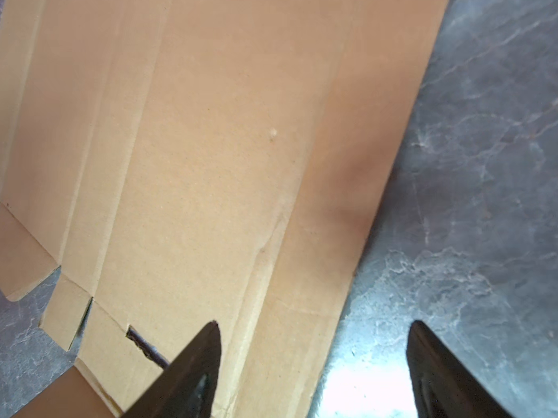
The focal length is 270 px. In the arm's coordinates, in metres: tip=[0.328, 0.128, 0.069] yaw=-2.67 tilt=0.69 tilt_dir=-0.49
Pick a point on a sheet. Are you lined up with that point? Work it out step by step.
Sheet: pixel (222, 136)
Going straight down, the gripper lands at: (356, 294)
Error right in the image ≈ -0.091 m
Error up in the image ≈ 0.088 m
Image right, in the arm's axes = (cos(yaw), sin(yaw)) = (cos(-2.67), sin(-2.67)) = (-0.891, -0.454)
Image up, in the arm's axes = (-sin(yaw), cos(yaw)) = (0.454, -0.891)
Move = error right × image right + error up × image up = -0.091 × (-0.891, -0.454) + 0.088 × (0.454, -0.891) = (0.121, -0.037) m
Target = tip + move = (0.328, 0.128) + (0.121, -0.037) = (0.449, 0.091) m
Length of the move = √(0.121² + (-0.037)²) = 0.127 m
Lined up (within 0.02 m)? 0.127 ≥ 0.02, so no
